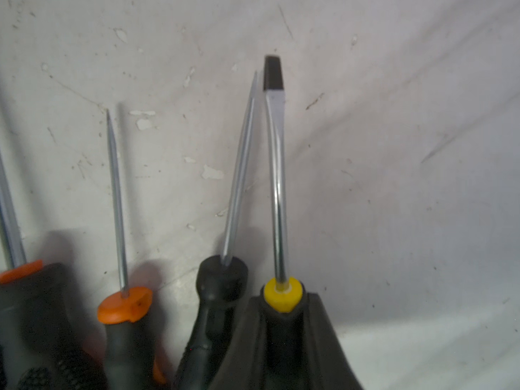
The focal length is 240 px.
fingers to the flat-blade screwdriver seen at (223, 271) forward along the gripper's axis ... 0.7 cm
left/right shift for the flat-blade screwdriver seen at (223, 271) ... 2.4 cm left
